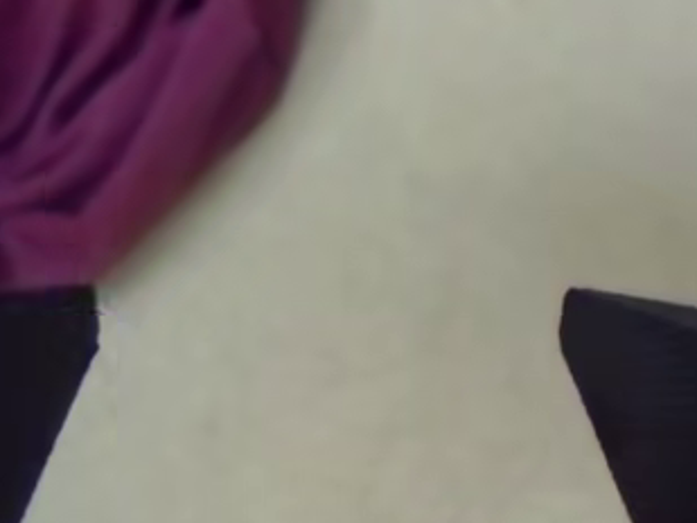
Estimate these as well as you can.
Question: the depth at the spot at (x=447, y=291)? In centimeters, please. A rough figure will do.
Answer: about 21 centimeters

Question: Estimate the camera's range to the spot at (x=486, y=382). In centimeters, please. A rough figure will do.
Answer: about 22 centimeters

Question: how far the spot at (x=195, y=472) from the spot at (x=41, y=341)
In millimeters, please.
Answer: about 150 millimeters

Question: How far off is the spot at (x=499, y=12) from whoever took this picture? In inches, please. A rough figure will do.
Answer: about 8 inches

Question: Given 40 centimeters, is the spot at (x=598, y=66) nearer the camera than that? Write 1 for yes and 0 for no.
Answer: 1

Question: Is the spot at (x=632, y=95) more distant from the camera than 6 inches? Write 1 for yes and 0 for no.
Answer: 1

